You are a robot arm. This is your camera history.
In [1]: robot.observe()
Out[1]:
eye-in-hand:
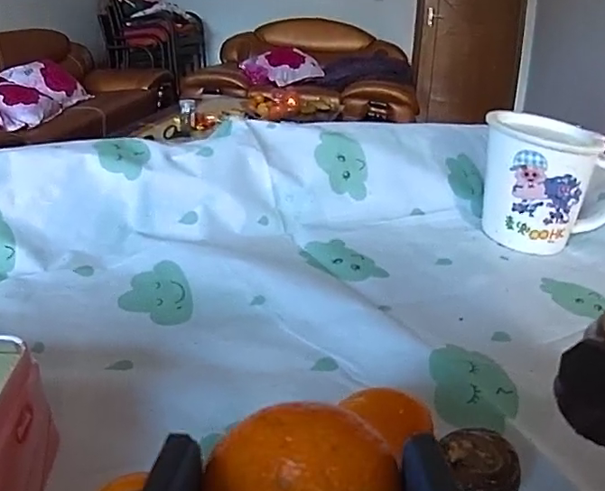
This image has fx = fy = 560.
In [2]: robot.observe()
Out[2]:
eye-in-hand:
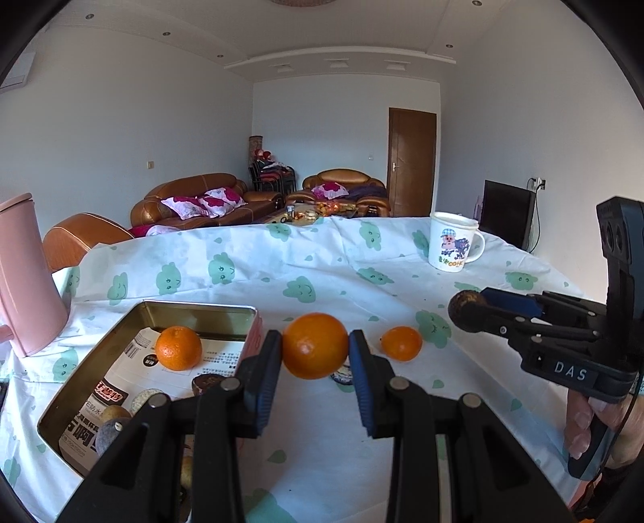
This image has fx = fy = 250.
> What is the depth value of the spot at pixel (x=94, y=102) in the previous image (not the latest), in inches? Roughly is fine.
about 116 inches
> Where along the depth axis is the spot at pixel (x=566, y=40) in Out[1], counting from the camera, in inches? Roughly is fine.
about 129 inches
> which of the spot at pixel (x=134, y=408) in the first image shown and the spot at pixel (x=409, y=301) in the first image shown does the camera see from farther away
the spot at pixel (x=409, y=301) in the first image shown
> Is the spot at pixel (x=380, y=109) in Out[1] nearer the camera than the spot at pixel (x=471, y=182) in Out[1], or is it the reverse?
the spot at pixel (x=471, y=182) in Out[1]
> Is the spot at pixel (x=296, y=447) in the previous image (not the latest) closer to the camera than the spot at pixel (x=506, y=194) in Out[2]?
yes
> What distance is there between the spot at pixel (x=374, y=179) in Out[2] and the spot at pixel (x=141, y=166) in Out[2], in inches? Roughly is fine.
about 132 inches
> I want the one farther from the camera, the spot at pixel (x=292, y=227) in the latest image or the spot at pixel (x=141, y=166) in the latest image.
the spot at pixel (x=141, y=166) in the latest image
